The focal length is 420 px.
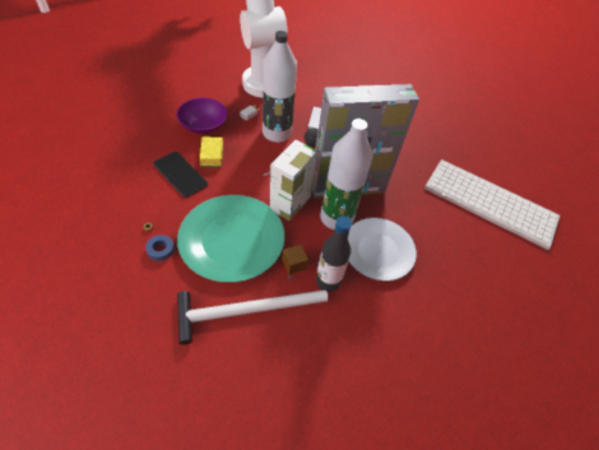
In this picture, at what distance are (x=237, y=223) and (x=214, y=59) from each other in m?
0.713

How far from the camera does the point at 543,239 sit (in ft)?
3.524

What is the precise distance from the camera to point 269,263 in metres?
0.969

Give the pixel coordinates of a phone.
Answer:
(180, 174)

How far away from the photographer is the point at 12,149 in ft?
3.738

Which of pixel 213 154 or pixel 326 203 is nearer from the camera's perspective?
pixel 326 203

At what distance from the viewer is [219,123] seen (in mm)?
1245

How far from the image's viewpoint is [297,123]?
129.2 centimetres

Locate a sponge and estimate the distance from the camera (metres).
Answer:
(212,152), 1.142 metres

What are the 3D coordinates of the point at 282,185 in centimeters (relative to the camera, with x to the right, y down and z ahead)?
(-4.0, -9.3, 98.0)

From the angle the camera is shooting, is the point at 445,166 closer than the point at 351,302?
No

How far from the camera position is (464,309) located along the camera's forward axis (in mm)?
957

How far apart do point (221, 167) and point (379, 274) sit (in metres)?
0.521

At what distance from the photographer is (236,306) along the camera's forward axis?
0.895m

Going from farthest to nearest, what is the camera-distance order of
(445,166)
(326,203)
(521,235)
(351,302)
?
1. (445,166)
2. (521,235)
3. (326,203)
4. (351,302)

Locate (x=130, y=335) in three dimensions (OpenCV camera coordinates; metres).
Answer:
(-0.346, 0.227, 0.868)

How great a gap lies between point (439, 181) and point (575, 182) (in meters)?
0.443

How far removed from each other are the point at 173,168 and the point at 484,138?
962mm

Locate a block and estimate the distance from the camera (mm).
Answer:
[295,259], 951 mm

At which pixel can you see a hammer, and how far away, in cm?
(235, 310), 89.1 cm

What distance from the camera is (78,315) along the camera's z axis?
886 mm
